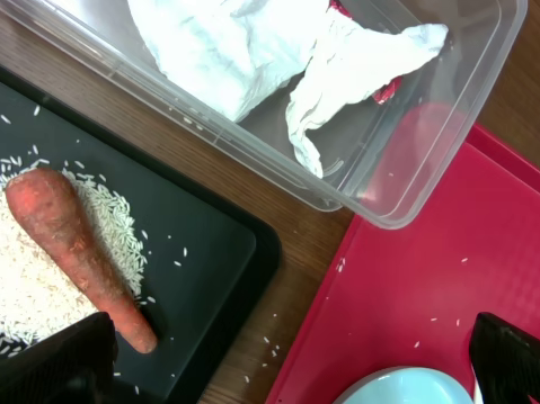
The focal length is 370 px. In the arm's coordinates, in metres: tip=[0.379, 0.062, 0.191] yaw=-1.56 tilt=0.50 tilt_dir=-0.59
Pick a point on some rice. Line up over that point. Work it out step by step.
Rice: pixel (23, 298)
Going straight down, the gripper lands at: (218, 233)
Gap right in the picture: about -0.132 m
Gap up in the picture: about -0.042 m
Picture right, in the arm's axes = (cos(yaw), sin(yaw)) = (cos(-1.56), sin(-1.56)) = (0.011, -1.000)
Picture up, in the arm's axes = (-sin(yaw), cos(yaw)) = (1.000, 0.011)
Move = gap right * picture right + gap up * picture up = -0.132 * (0.011, -1.000) + (-0.042) * (1.000, 0.011) = (-0.043, 0.132) m
Target = tip + move = (0.379, 0.062) + (-0.043, 0.132) = (0.336, 0.194) m
Length of the move = sqrt((-0.043)^2 + 0.132^2) = 0.139 m
Already lined up (within 0.02 m)? 0.139 >= 0.02, so no
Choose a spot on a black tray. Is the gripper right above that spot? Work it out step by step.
Black tray: pixel (206, 292)
Going straight down, the gripper lands at: (218, 233)
Gap right in the picture: about -0.010 m
Gap up in the picture: about -0.047 m
Picture right, in the arm's axes = (cos(yaw), sin(yaw)) = (cos(-1.56), sin(-1.56)) = (0.011, -1.000)
Picture up, in the arm's axes = (-sin(yaw), cos(yaw)) = (1.000, 0.011)
Move = gap right * picture right + gap up * picture up = -0.010 * (0.011, -1.000) + (-0.047) * (1.000, 0.011) = (-0.047, 0.009) m
Target = tip + move = (0.379, 0.062) + (-0.047, 0.009) = (0.332, 0.071) m
Length of the move = sqrt((-0.047)^2 + 0.009^2) = 0.048 m
Lined up (within 0.02 m)? 0.048 >= 0.02, so no
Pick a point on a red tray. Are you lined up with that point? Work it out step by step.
Red tray: pixel (496, 252)
Going straight down, the gripper lands at: (218, 233)
Gap right in the picture: about 0.278 m
Gap up in the picture: about -0.028 m
Picture right, in the arm's axes = (cos(yaw), sin(yaw)) = (cos(-1.56), sin(-1.56)) = (0.011, -1.000)
Picture up, in the arm's axes = (-sin(yaw), cos(yaw)) = (1.000, 0.011)
Move = gap right * picture right + gap up * picture up = 0.278 * (0.011, -1.000) + (-0.028) * (1.000, 0.011) = (-0.025, -0.278) m
Target = tip + move = (0.379, 0.062) + (-0.025, -0.278) = (0.354, -0.216) m
Length of the move = sqrt((-0.025)^2 + (-0.278)^2) = 0.279 m
Lined up (within 0.02 m)? 0.279 >= 0.02, so no
